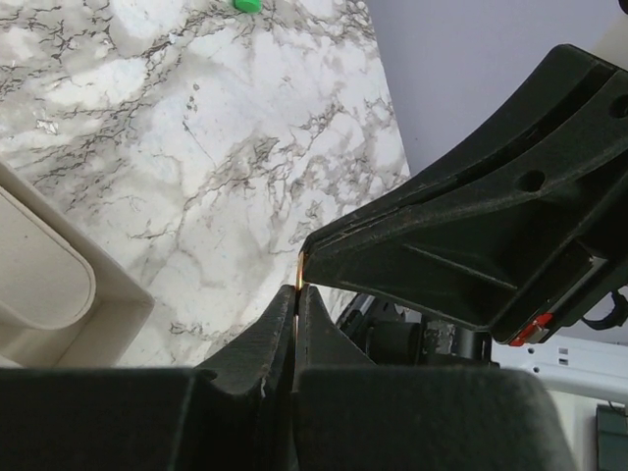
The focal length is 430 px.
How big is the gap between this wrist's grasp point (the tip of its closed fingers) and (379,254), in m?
0.031

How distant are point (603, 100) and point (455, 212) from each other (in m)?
0.056

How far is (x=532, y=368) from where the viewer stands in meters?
0.406

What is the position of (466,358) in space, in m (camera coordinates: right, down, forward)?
(0.154, 0.125, 0.425)

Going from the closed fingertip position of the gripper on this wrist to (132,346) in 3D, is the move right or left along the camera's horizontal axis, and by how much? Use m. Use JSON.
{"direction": "left", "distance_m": 0.112}

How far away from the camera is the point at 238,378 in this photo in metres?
0.071

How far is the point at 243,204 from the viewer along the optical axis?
367 mm

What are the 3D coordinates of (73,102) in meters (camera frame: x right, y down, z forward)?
(-0.144, -0.079, 0.254)

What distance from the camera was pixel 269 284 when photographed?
0.387 m

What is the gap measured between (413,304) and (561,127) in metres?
0.079

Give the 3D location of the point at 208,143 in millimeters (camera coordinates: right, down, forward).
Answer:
(-84, -73, 339)

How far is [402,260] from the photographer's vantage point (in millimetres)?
154

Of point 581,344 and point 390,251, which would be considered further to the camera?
point 581,344

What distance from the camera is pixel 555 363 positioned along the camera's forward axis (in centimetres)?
40.2

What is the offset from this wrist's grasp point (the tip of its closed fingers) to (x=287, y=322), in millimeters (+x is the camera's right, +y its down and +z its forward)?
(-2, 1, -42)

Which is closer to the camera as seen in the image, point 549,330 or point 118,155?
point 549,330

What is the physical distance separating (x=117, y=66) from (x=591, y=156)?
0.276 meters

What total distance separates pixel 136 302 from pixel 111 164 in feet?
0.393

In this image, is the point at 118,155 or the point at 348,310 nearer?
the point at 118,155

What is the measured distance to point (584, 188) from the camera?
137mm

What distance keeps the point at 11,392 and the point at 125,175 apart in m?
0.269

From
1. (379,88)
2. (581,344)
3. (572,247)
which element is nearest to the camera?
(572,247)

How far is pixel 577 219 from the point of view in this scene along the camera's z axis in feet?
0.458

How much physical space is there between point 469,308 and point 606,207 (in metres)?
0.060

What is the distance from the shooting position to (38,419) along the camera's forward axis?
32mm

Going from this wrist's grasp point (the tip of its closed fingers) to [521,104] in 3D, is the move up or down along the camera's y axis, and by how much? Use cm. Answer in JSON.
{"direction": "up", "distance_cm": 6.8}

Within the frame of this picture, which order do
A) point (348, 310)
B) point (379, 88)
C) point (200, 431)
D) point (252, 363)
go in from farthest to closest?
point (379, 88), point (348, 310), point (252, 363), point (200, 431)
